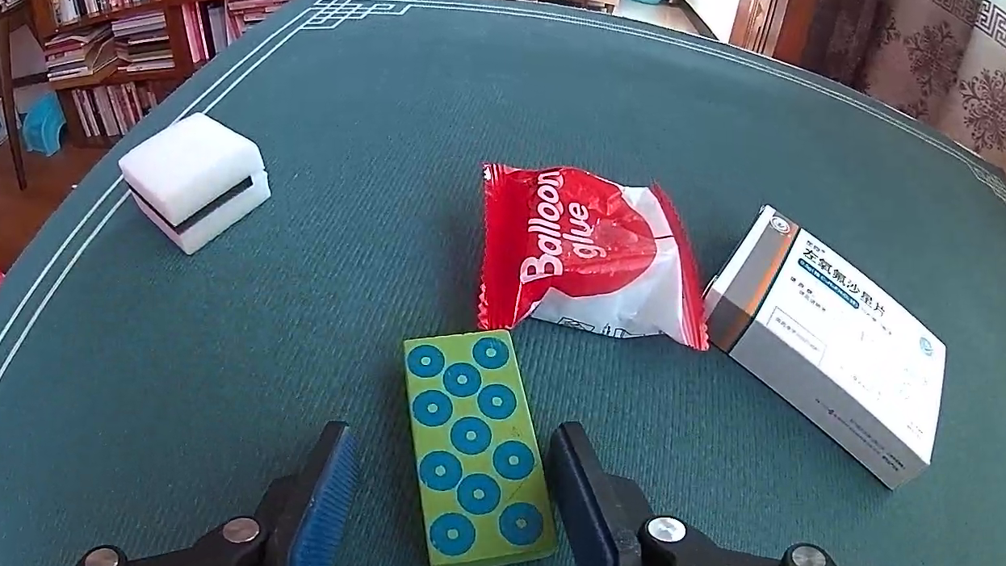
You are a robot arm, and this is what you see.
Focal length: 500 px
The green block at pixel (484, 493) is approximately 2.8 cm in width.
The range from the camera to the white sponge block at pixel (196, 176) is 15.9 cm.
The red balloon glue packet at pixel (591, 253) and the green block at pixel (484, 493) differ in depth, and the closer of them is the green block.
